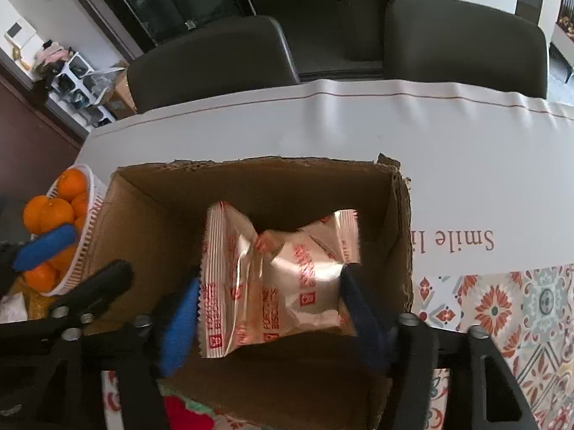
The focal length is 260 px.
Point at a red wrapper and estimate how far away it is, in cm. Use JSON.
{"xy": [272, 284], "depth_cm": 11.6}
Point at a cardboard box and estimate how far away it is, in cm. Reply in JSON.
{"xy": [284, 197], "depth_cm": 19.3}
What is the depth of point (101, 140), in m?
0.548
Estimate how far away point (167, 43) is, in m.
0.404
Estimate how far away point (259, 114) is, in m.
0.397
